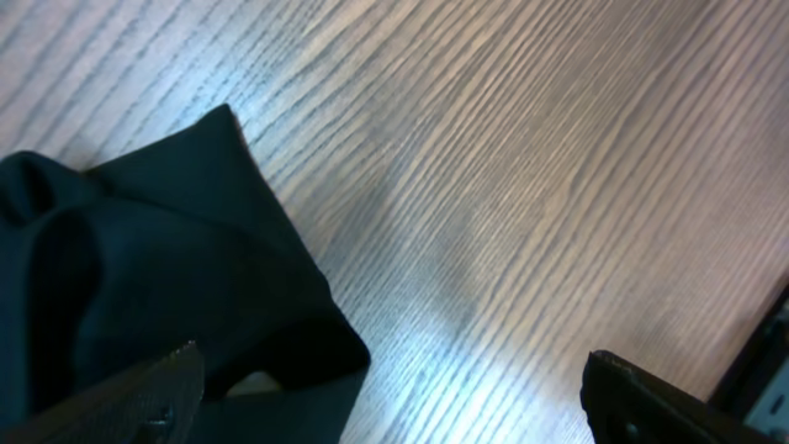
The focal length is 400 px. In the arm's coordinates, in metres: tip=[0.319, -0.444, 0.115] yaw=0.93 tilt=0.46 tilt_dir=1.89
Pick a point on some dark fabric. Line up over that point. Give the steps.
Dark fabric: pixel (154, 257)
Where the gripper would land: (332, 269)
Error right in the picture ~ -0.080 m
Error up in the picture ~ 0.012 m
Picture right, in the arm's axes = (cos(yaw), sin(yaw)) = (cos(0.93), sin(0.93)) = (0.598, 0.802)
Picture up, in the arm's axes = (-sin(yaw), cos(yaw)) = (-0.802, 0.598)
Move = error right * picture right + error up * picture up = -0.080 * (0.598, 0.802) + 0.012 * (-0.802, 0.598) = (-0.057, -0.057) m
Goal = tip + move = (0.319, -0.444) + (-0.057, -0.057) = (0.262, -0.501) m
Distance to move = sqrt((-0.057)**2 + (-0.057)**2) = 0.081 m
Lined up to begin with (within 0.02 m)? 0.081 >= 0.02, so no
